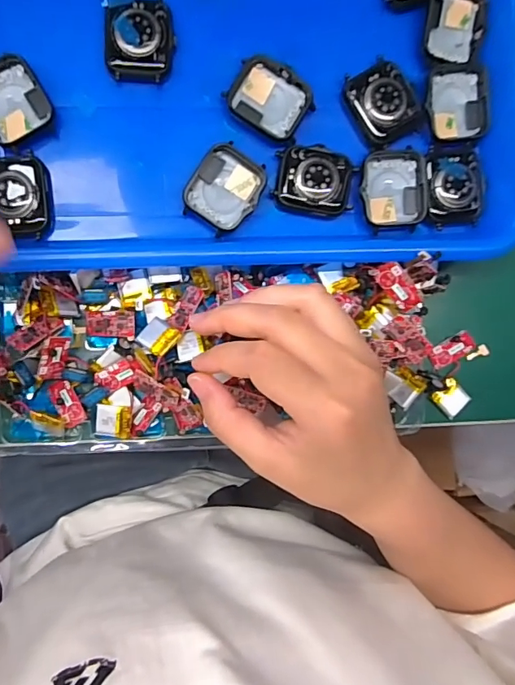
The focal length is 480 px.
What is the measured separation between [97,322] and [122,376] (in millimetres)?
34

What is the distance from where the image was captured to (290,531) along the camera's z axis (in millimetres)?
376

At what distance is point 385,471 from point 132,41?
26.2cm

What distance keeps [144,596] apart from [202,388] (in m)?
0.129

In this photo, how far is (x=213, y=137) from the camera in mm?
280

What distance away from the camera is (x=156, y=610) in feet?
0.807

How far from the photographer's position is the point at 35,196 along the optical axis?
0.252m

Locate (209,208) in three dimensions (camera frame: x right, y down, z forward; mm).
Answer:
(-28, -76, 273)

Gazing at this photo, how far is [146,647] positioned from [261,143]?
27.3 centimetres

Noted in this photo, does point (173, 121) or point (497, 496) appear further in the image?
point (497, 496)

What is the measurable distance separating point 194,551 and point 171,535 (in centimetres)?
3.2

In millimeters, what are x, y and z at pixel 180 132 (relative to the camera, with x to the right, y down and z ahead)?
(-45, -121, 278)

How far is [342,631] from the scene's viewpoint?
0.811ft

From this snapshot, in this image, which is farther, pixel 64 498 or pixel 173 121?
pixel 64 498

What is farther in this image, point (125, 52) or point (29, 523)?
point (29, 523)

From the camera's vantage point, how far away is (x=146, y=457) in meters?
0.450

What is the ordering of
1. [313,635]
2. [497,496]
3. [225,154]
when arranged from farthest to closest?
[497,496] → [225,154] → [313,635]

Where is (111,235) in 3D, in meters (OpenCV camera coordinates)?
(-0.084, -0.061, 0.271)

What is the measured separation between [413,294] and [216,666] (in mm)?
216

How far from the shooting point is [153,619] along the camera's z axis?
23.9cm

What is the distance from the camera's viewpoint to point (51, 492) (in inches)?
17.07

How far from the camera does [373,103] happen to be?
0.284m

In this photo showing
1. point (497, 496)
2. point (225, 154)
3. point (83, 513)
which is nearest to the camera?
point (225, 154)
